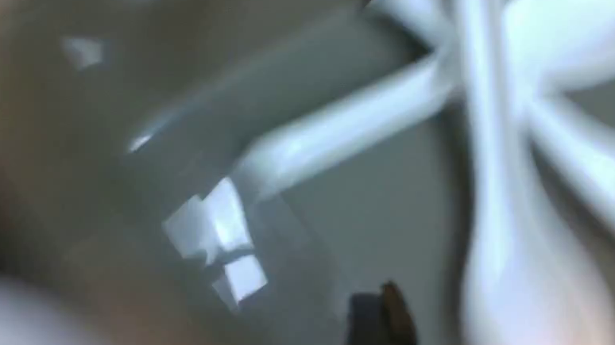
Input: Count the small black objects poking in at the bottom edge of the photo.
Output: There is one small black object at the bottom edge.
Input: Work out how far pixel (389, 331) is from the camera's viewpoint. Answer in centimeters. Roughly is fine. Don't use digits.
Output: ten centimetres
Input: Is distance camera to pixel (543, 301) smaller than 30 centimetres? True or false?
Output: true
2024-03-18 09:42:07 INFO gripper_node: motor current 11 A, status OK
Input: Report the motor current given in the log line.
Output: 11 A
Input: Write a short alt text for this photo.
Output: A blurry close-up of long white objects over a shiny grey surface with bright reflections.
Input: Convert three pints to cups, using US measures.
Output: Three US pints equal six cups.
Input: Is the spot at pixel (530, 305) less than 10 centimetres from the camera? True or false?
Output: false
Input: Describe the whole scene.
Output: Several long, pale objects cross each other on the right side, over a dull grey surface. Bright white patches of reflected light show on the left, where the surface looks brownish. Most of the view is out of focus, so it's hard to tell exactly what the objects are.
